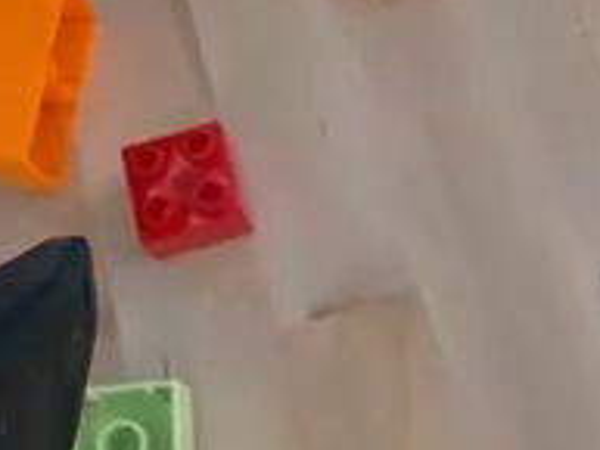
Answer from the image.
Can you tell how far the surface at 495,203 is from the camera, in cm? 30.8 centimetres
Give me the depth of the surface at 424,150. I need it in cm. 31.6 centimetres
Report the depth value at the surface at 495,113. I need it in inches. 12.4 inches
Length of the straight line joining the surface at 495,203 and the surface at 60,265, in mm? 224 millimetres
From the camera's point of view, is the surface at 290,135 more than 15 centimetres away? yep
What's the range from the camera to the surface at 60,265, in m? 0.100 metres
